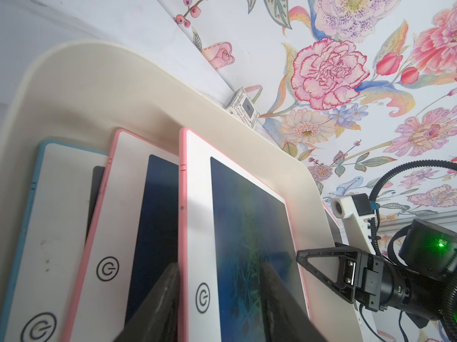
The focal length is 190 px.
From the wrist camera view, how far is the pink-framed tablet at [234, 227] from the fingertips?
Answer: Measured from the fingertips, the pink-framed tablet at [234, 227] is 5.5 cm away.
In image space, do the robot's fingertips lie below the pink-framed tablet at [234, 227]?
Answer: Yes.
